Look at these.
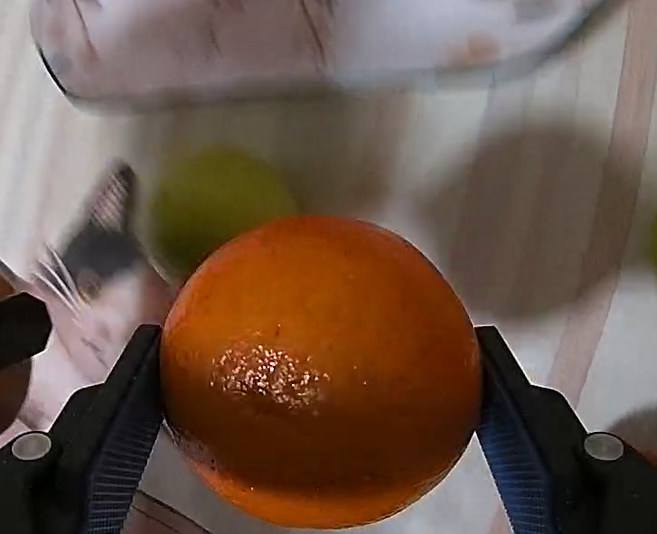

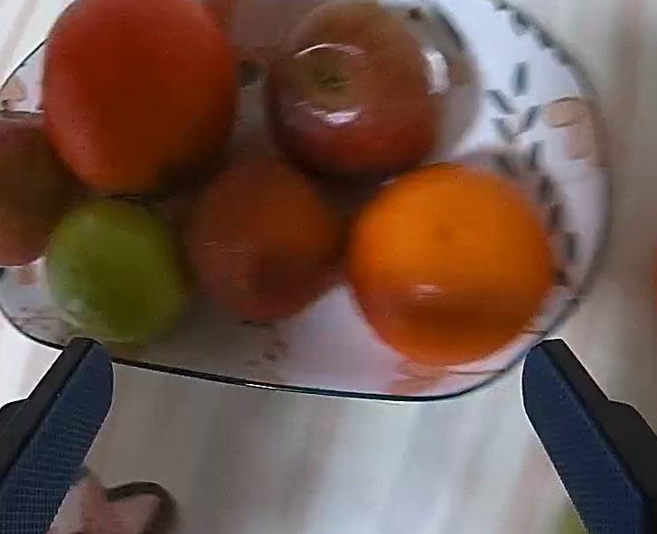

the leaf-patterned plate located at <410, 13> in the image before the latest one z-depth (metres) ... 0.182
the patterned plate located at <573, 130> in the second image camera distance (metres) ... 0.184
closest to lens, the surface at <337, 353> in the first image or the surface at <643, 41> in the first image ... surface at <337, 353> in the first image
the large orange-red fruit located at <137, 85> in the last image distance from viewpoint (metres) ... 0.166
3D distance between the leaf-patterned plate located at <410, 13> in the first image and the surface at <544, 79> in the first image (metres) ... 0.053
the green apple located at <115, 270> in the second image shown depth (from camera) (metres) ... 0.179
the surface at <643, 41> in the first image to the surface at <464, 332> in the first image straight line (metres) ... 0.133
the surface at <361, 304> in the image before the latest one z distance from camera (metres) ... 0.093
